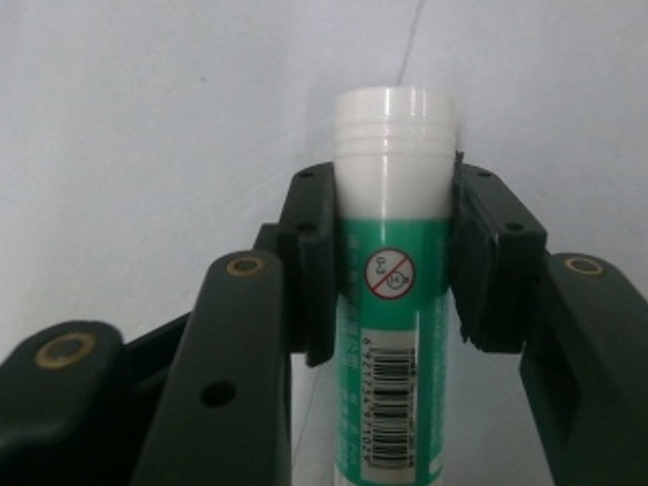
closest to lens, the surface at (x=442, y=71) or the surface at (x=377, y=331) = surface at (x=377, y=331)
the glue stick at (x=393, y=304) depth from viewpoint (inches) = 3.0
the surface at (x=98, y=43)–the glue stick at (x=393, y=304) distance (inches) = 4.0
